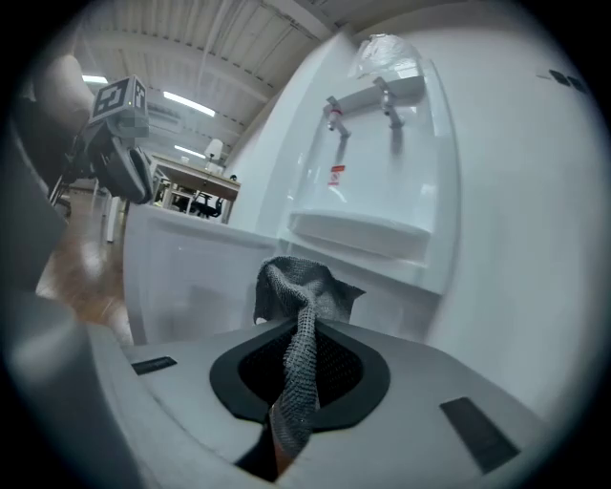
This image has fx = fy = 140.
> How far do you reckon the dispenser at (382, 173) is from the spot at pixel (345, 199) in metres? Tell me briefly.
0.075 m or so.
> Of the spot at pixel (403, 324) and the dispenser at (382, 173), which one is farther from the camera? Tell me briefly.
The dispenser at (382, 173) is more distant.
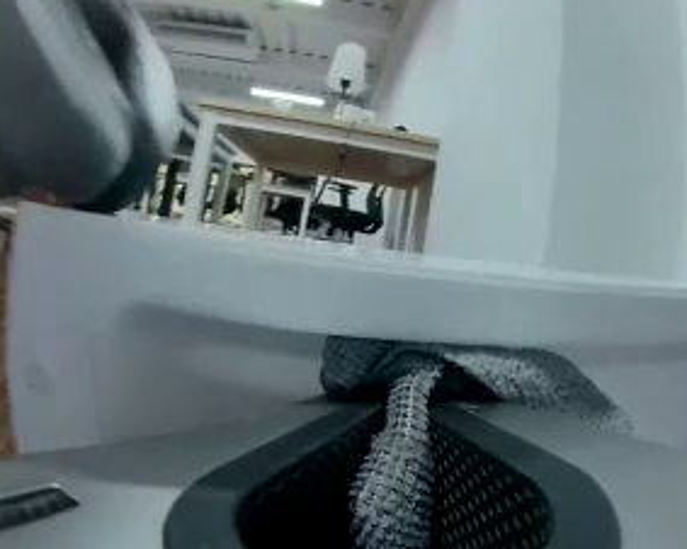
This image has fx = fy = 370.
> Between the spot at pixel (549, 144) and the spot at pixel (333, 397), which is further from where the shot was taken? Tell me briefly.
It would be the spot at pixel (549, 144).
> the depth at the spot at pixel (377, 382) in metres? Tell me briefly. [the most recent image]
It's roughly 0.108 m from the lens.
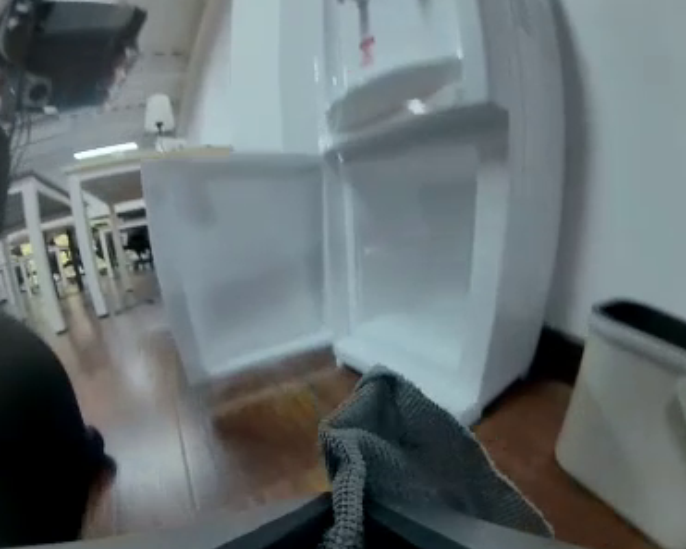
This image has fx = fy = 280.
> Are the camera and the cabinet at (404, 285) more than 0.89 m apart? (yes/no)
no
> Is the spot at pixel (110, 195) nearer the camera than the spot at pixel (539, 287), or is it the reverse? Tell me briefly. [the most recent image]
Pretty sure it's the spot at pixel (539, 287).
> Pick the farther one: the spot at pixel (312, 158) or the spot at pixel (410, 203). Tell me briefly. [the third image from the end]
The spot at pixel (312, 158) is more distant.
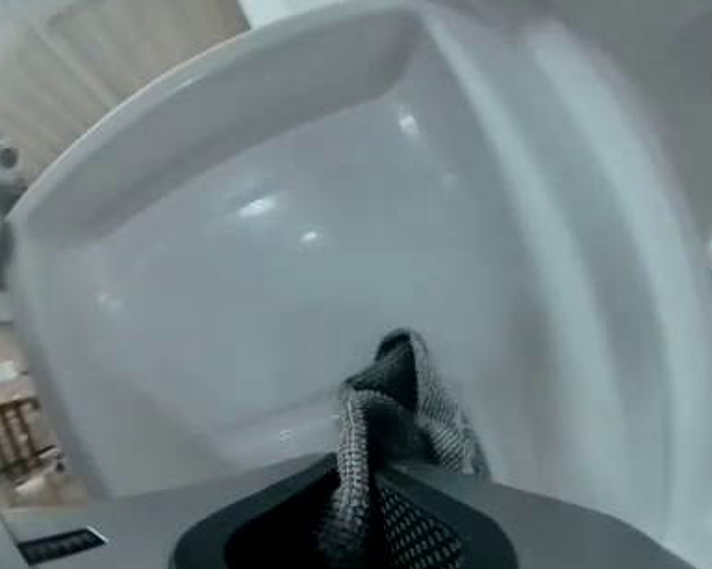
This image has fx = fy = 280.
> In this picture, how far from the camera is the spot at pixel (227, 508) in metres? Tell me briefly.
About 0.057 m.
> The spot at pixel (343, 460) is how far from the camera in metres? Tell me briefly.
Roughly 0.086 m.
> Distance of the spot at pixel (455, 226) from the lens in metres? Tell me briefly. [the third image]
0.340 m from the camera.
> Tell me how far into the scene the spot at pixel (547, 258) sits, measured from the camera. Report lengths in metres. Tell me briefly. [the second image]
Looks like 0.383 m.
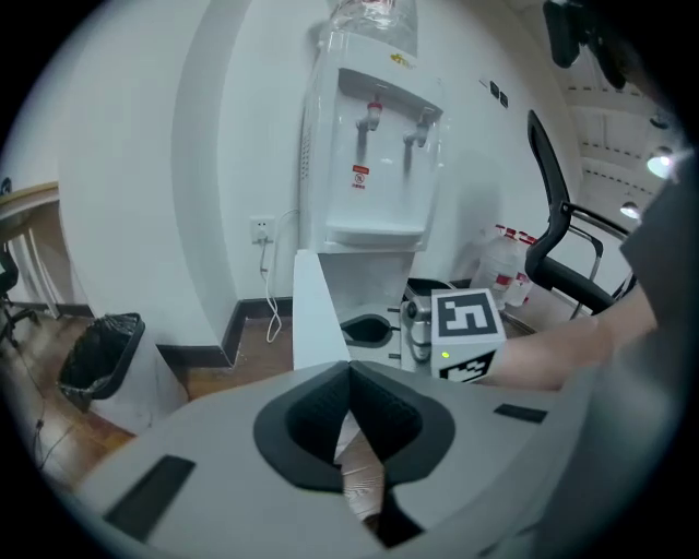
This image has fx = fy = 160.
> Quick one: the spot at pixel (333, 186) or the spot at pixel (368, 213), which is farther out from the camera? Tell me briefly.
Probably the spot at pixel (368, 213).
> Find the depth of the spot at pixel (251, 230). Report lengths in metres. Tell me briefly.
0.512 m, roughly.
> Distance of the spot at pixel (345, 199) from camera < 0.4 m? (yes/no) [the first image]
yes
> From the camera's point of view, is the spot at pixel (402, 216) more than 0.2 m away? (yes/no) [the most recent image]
yes
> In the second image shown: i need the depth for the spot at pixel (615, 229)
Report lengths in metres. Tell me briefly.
Its depth is about 0.381 m.
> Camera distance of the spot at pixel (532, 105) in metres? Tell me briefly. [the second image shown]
It's 0.416 m away.
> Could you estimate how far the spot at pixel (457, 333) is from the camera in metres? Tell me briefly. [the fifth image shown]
The camera is 0.120 m from the spot at pixel (457, 333).
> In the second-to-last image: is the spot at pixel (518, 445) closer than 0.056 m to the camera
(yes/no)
no
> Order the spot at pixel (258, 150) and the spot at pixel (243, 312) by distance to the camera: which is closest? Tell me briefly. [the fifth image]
It's the spot at pixel (258, 150).
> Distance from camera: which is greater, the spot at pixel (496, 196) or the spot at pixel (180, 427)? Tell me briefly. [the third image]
I'd go with the spot at pixel (180, 427).
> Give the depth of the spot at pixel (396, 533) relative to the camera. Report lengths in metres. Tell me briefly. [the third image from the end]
Depth: 0.056 m.
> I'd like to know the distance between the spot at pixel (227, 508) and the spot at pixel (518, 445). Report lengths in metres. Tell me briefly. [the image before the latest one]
Somewhere around 0.127 m.
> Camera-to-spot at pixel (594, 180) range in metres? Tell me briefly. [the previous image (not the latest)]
I'd say 0.092 m.
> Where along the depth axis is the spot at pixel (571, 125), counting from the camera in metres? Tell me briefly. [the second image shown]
0.359 m from the camera.
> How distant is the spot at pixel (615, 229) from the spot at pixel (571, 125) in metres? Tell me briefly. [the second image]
About 0.146 m, straight-line.
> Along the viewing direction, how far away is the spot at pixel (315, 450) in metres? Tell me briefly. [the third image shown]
I'd say 0.313 m.
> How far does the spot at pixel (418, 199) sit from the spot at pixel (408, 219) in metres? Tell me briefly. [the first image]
It comes to 0.030 m.
